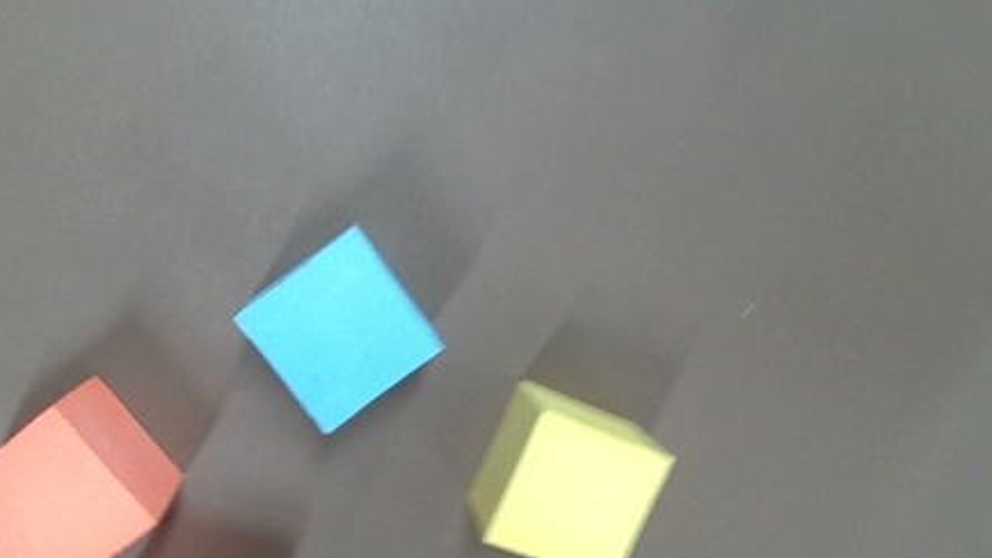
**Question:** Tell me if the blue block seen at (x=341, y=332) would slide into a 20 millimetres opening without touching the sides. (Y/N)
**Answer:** N

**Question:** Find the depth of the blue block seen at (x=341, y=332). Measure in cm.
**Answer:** Around 34.3 centimetres.

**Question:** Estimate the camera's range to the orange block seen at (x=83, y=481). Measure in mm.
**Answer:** Estimated at 348 millimetres.

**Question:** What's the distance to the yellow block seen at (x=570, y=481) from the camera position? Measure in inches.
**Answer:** Its depth is about 14.5 inches.

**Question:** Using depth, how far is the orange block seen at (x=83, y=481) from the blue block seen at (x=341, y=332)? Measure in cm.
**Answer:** Around 11.8 centimetres, point to point.

